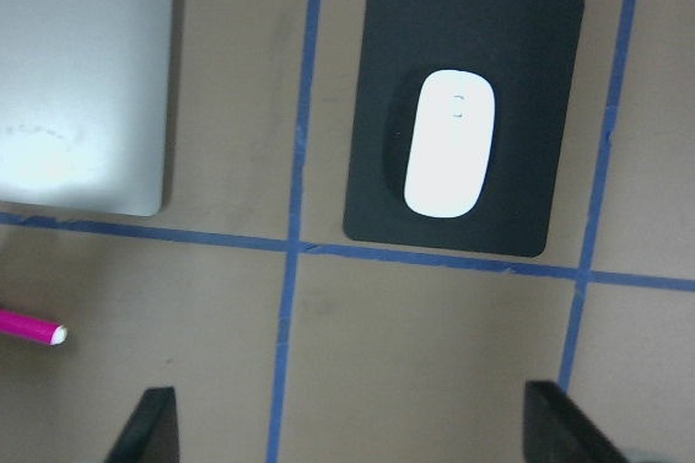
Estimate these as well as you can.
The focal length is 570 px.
The mouse sideways from the fingers: how far? (Unit: cm) Just the number. Positive means right.
=> +9.9
Does the notebook at (41, 31) sit on the left-hand side of the gripper in this picture?
=> yes
In this wrist-cam shot, should you move up or down to point straight at the notebook at (41, 31)?
=> up
tcp to the mouse along the approach axis, how far
(Unit: cm) Just the number.
=> 26.9
Camera-to-notebook at (41, 31) range? (Unit: cm) Just the number.
=> 42.8
Up or down in the image to point at the mouse?
=> up
